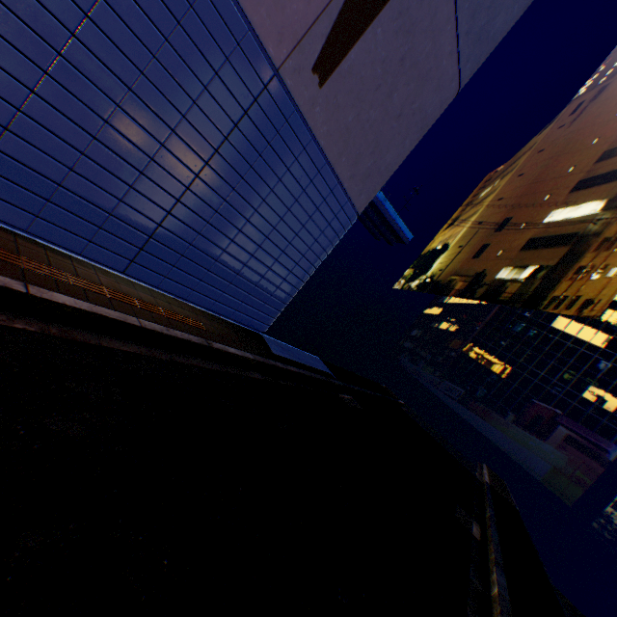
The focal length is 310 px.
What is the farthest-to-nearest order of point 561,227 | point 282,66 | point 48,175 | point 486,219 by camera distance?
point 486,219, point 561,227, point 282,66, point 48,175

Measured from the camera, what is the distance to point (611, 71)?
3672cm

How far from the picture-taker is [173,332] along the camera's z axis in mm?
5066

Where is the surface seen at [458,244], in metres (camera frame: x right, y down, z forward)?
(19.59, -8.38, 40.31)

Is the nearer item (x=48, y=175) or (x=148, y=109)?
(x=48, y=175)

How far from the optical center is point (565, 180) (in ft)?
95.1

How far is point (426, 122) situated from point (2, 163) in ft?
30.4

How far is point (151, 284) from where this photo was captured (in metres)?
6.11

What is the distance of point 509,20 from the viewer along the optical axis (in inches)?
333

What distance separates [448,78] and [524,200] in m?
32.1

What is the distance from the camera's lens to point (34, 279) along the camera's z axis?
3658 millimetres

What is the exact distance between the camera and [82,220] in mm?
4770

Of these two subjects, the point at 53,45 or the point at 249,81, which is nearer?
the point at 53,45

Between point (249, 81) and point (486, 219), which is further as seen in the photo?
point (486, 219)

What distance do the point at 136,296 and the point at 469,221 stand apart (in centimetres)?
4666

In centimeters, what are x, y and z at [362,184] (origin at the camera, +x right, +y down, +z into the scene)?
(149, -338, 842)

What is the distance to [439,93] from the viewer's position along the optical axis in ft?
27.3

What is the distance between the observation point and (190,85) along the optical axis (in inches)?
184

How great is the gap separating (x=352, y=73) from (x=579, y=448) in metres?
104

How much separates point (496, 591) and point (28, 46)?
10264mm

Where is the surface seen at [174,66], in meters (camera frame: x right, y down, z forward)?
(-1.93, -3.48, 4.43)

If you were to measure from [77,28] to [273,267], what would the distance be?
5214 mm

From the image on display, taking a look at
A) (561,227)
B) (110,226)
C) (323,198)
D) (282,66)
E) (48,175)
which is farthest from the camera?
(561,227)
